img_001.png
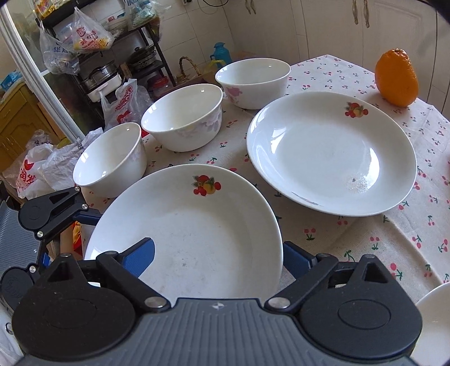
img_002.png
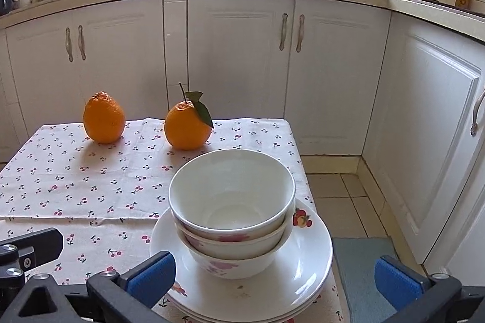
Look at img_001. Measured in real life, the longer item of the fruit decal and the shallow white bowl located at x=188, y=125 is the shallow white bowl.
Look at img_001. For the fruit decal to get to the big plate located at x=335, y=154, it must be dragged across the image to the right.
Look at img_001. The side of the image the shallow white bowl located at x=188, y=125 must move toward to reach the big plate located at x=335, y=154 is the right.
